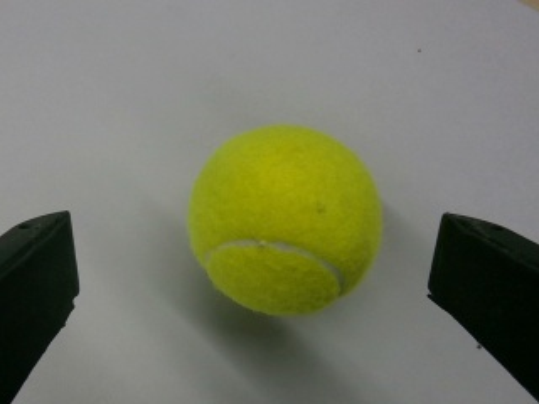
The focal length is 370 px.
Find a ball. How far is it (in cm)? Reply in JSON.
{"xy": [287, 219], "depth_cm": 9.9}
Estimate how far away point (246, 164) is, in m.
0.107
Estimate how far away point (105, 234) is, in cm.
16.4
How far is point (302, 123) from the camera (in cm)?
18.4
